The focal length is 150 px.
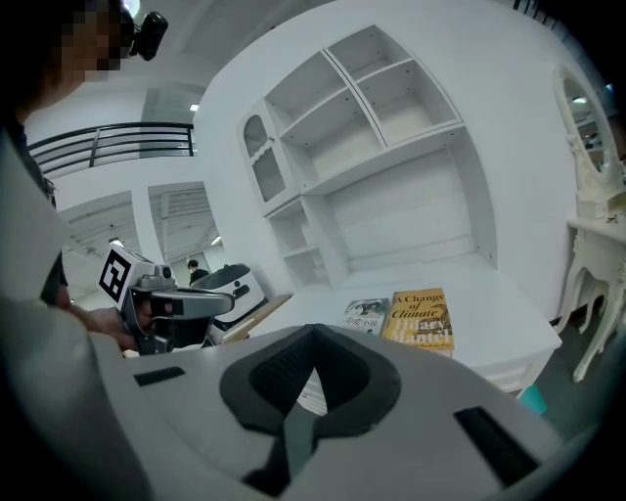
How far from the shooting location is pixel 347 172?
55.6 cm

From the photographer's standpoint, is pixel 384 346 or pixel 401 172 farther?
pixel 401 172

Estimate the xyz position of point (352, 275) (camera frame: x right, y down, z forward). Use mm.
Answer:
(228, 144, 848)

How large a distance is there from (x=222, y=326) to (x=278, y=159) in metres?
1.22

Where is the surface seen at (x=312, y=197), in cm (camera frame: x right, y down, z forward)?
(-0.7, -27.7, 73.4)

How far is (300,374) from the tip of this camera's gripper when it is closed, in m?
0.04

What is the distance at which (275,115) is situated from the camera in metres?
0.63

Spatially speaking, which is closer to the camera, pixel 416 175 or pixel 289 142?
pixel 416 175

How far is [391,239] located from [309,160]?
649mm

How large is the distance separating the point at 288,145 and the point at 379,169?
1.559 feet

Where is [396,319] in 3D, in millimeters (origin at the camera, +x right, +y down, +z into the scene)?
(226, 188, 353)

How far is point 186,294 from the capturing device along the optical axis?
0.15 meters

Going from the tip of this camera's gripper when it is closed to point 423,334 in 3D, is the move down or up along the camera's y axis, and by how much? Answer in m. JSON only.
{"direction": "down", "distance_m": 0.139}

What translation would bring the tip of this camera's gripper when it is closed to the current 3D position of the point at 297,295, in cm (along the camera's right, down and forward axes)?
(-9.0, 21.2, 75.9)

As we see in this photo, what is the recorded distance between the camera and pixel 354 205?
2.601 ft

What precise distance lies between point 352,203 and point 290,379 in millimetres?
833

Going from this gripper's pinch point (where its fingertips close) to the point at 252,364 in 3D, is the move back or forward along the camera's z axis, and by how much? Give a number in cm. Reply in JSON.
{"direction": "back", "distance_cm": 5.4}

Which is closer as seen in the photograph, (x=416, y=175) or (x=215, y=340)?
(x=416, y=175)

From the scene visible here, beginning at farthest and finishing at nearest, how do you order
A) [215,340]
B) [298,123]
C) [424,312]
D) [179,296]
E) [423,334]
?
1. [215,340]
2. [298,123]
3. [424,312]
4. [423,334]
5. [179,296]

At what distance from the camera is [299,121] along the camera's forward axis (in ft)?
1.80

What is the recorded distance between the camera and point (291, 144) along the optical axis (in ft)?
2.27

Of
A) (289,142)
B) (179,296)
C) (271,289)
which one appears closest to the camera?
(179,296)

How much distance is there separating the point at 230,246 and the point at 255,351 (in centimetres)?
192.1

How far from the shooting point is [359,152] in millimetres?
676

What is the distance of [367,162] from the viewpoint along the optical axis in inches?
19.66

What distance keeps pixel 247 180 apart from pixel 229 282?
884 mm

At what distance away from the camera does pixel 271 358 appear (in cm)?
6.1
